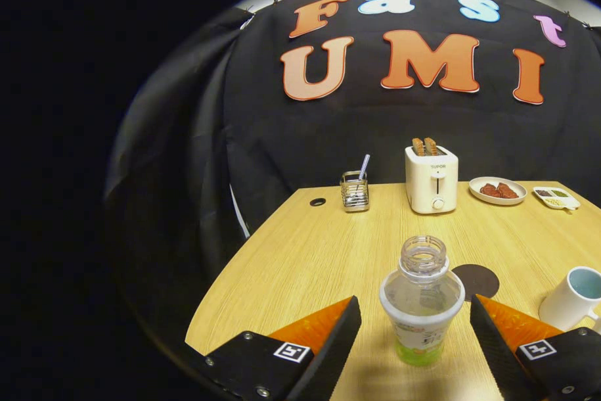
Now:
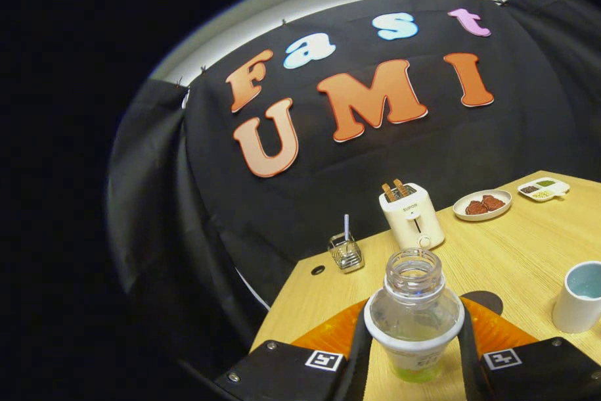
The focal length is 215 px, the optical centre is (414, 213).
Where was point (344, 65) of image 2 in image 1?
[417, 25]
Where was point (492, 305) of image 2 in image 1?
[489, 283]
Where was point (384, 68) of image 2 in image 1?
[454, 39]
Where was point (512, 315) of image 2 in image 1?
[505, 298]
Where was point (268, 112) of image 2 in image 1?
[325, 44]
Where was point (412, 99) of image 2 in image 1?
[469, 74]
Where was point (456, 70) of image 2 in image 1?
[520, 64]
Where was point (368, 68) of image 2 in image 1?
[438, 34]
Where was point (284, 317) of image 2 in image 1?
[268, 244]
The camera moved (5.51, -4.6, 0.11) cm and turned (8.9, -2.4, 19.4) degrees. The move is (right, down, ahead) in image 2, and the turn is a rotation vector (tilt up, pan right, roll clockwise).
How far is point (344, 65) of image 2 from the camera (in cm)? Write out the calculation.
Match in image 1: (417, 25)
Lens distortion: too large to triangulate
Estimated depth ≈ 61.9 cm
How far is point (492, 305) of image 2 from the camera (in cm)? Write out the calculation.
Match in image 1: (489, 283)
Lens distortion: too large to triangulate
Estimated depth ≈ 32.2 cm
